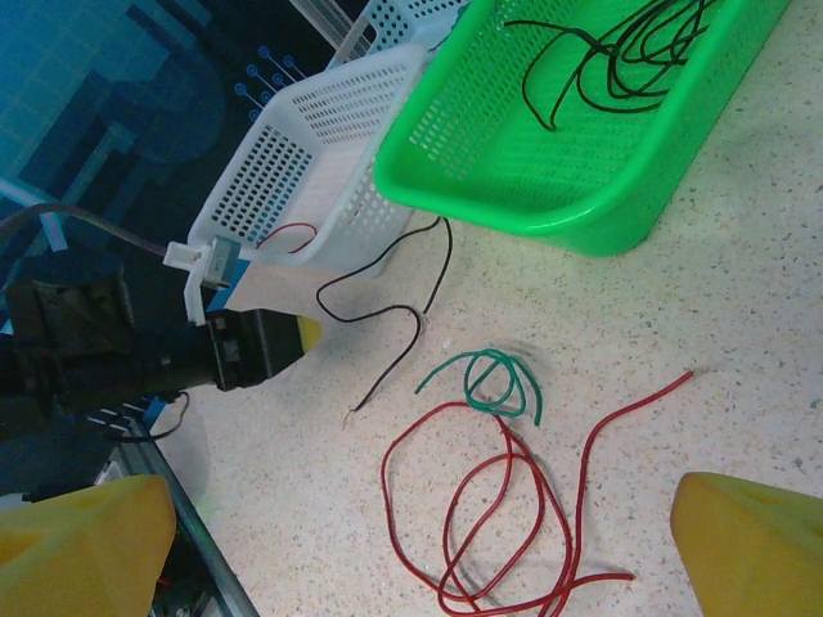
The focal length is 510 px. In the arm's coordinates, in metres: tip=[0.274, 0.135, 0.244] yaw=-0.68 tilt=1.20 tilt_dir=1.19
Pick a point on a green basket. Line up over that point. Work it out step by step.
Green basket: pixel (446, 163)
Spot straight below the gripper: (713, 611)
Gap right in the image ~ -0.104 m
Gap up in the image ~ 0.379 m
Image right, in the arm's axes = (cos(yaw), sin(yaw)) = (cos(-0.68), sin(-0.68)) = (0.778, -0.629)
Image up, in the arm's axes = (-sin(yaw), cos(yaw)) = (0.629, 0.778)
Move = gap right * image right + gap up * image up = -0.104 * (0.778, -0.629) + 0.379 * (0.629, 0.778) = (0.157, 0.360) m
Goal = tip + move = (0.274, 0.135) + (0.157, 0.360) = (0.431, 0.495) m
Length of the move = sqrt(0.157**2 + 0.360**2) = 0.393 m
Lined up before moving (within 0.02 m)? 0.393 >= 0.02, so no
